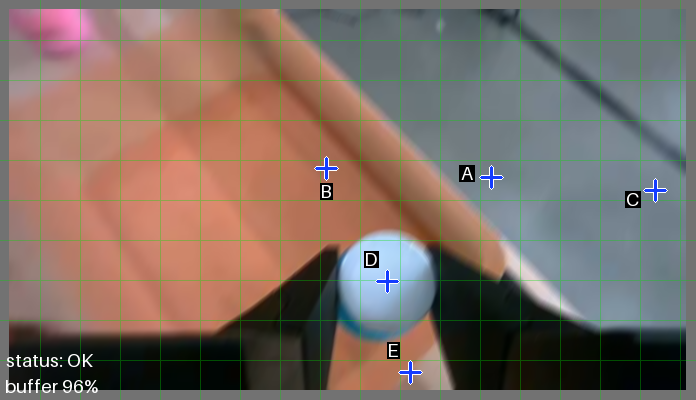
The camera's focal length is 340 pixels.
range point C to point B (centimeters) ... 152
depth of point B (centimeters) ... 27
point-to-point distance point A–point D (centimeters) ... 125
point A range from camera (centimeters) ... 123
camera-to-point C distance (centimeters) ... 127
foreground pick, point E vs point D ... point D
